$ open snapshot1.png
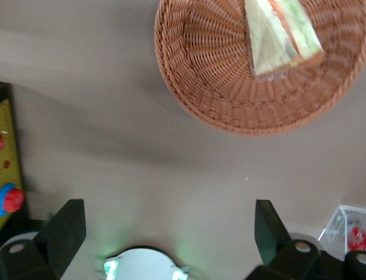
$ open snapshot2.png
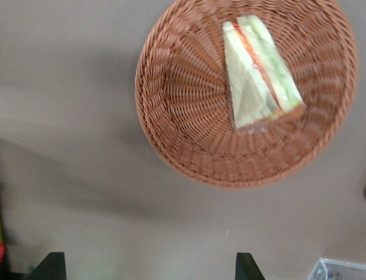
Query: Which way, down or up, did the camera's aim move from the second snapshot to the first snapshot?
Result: down
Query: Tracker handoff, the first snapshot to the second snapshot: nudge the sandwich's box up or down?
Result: down
